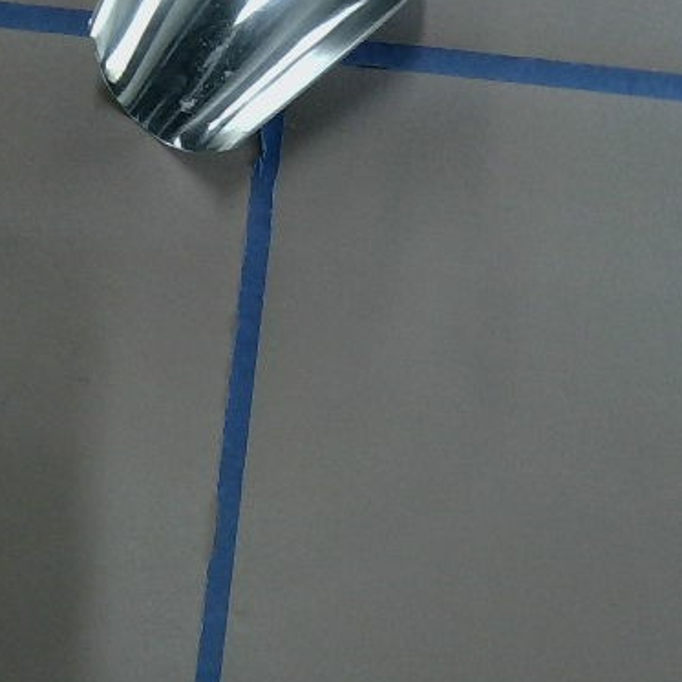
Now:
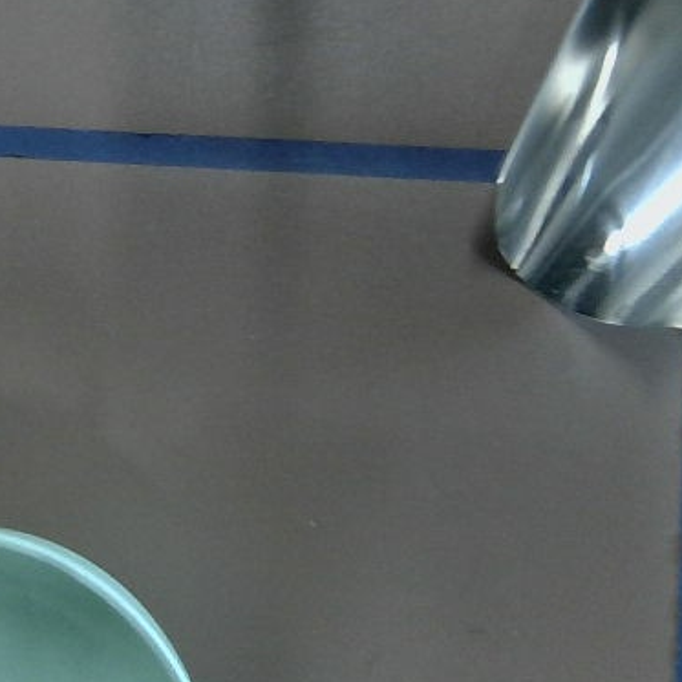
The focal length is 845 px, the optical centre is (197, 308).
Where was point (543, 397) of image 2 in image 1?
[143, 208]
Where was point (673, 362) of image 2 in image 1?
[242, 186]
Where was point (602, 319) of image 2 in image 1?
[177, 145]
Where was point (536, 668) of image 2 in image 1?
[126, 408]
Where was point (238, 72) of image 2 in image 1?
out of view
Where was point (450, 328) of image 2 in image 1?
[76, 151]
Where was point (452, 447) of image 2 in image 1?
[73, 242]
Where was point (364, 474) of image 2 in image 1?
[7, 261]
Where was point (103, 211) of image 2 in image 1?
out of view
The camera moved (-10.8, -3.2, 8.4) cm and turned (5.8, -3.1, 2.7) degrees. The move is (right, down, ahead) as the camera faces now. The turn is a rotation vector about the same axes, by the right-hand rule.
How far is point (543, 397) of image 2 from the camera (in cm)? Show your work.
Same point in image 1: (143, 208)
Lens distortion: small
Corrected for the turn = (143, 208) rotated by (-5.8, 3.1, -2.7) degrees = (186, 296)
Shift in x = 186 - 543 = -357 px
Pixels from centre = 186 - 197 = -11 px
Depth = (focal length · move right - pixels from centre · move ahead) / shift = (845 · (-10.8) - (-11) · 8.4) / (-357) = (-9126 - (-92.4)) / (-357) = -9033.6 / (-357) = 25.3 cm
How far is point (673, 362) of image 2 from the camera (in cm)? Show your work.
Same point in image 1: (242, 186)
Lens distortion: small
Corrected for the turn = (242, 186) rotated by (-5.8, 3.1, -2.7) degrees = (284, 269)
Shift in x = 284 - 673 = -389 px
Pixels from centre = 284 - 197 = 87 px
Depth = (focal length · move right - pixels from centre · move ahead) / shift = (845 · (-10.8) - 87 · 8.4) / (-389) = (-9126 - 730.8) / (-389) = -9856.8 / (-389) = 25.3 cm
